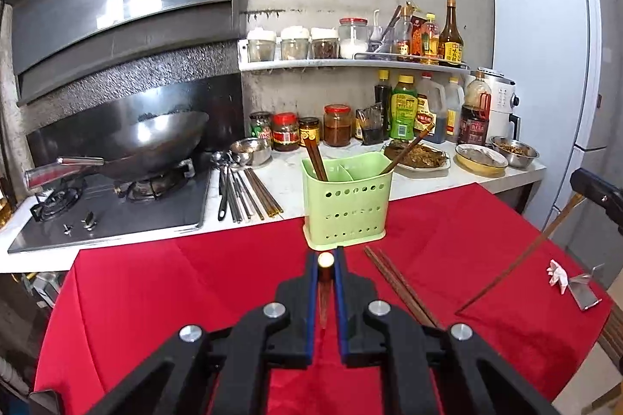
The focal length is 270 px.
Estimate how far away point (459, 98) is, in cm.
87.2
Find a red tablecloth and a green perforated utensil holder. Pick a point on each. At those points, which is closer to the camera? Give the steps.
Red tablecloth: at (151, 292), depth ≈ 34.0 cm
Green perforated utensil holder: at (347, 206), depth ≈ 41.4 cm
Compare the depths: 34.0 < 41.4
Answer: red tablecloth
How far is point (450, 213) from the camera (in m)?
0.53
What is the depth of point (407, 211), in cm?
54.0
